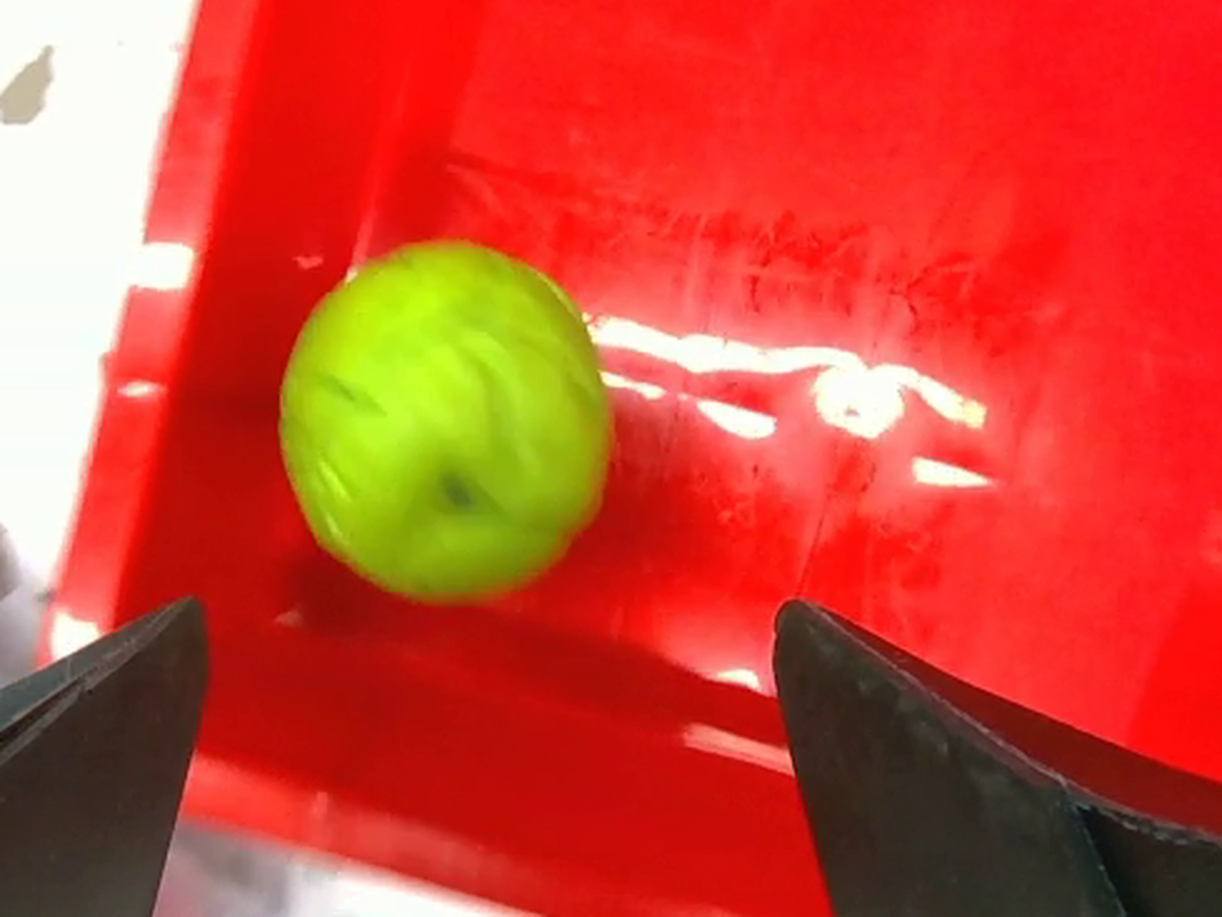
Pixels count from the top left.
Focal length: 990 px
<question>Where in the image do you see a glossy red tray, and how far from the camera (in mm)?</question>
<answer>x=1078, y=193, 224 millimeters</answer>
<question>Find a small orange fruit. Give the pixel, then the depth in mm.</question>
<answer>This image doesn't seem to have a small orange fruit in it.</answer>
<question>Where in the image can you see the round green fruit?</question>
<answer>x=446, y=456</answer>
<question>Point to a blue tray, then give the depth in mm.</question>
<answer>I can't answer that: there isn't a blue tray in the photo.</answer>
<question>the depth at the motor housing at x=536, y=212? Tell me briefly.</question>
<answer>I can't spot any motor housing.</answer>
